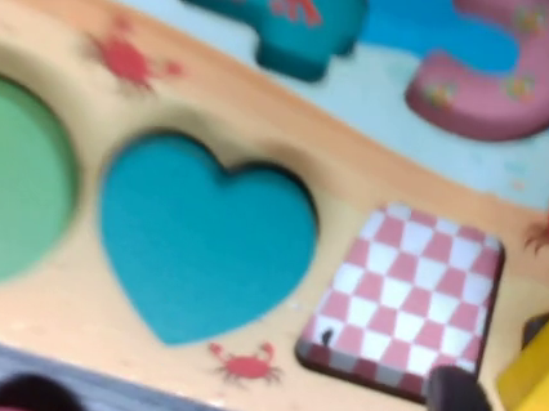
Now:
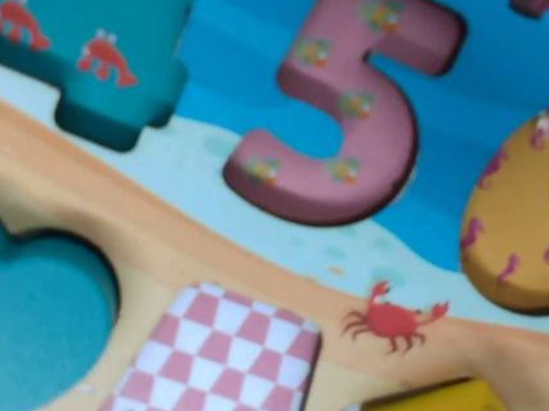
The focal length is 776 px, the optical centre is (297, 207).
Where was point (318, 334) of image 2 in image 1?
[500, 250]
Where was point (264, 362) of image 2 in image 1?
[449, 280]
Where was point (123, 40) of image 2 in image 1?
out of view
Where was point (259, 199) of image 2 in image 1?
[439, 121]
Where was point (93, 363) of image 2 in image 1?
[301, 279]
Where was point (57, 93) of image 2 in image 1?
[254, 35]
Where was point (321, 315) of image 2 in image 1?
[503, 230]
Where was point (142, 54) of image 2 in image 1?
out of view
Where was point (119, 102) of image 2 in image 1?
[307, 40]
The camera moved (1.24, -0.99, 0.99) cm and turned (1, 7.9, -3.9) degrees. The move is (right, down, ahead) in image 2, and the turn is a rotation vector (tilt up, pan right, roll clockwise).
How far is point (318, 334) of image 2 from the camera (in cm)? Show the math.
Same point in image 1: (500, 250)
Lens distortion: small
Without the rotation = (500, 250) rotated by (-1, -7.9, 3.9) degrees = (386, 272)
Shift in x = 386 − 318 = 68 px
Pixels from centre = 386 − 297 = 89 px
Depth = (focal length × move right − pixels from centre × move ahead) ÷ shift = (776 × 1.24 − 89 × 0.99) ÷ 68 = (962.24 − 88.11) ÷ 68 = 874.13 ÷ 68 = 12.9 cm
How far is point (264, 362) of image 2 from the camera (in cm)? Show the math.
Same point in image 1: (449, 280)
Lens distortion: small
Without the rotation = (449, 280) rotated by (-1, -7.9, 3.9) degrees = (335, 299)
Shift in x = 335 − 264 = 71 px
Pixels from centre = 335 − 297 = 38 px
Depth = (focal length × move right − pixels from centre × move ahead) ÷ shift = (776 × 1.24 − 38 × 0.99) ÷ 71 = (962.24 − 37.62) ÷ 71 = 924.62 ÷ 71 = 13.0 cm
